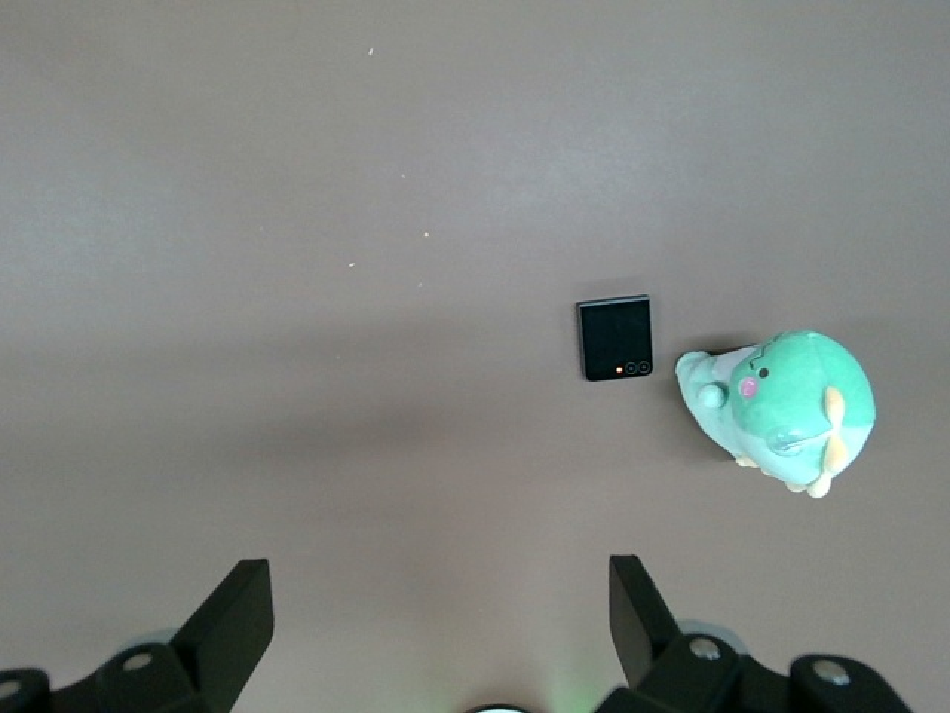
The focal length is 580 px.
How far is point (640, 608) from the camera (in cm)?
12.1
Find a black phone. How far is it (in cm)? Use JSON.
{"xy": [615, 326], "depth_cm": 58.3}
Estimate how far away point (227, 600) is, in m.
0.130
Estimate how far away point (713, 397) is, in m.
0.510
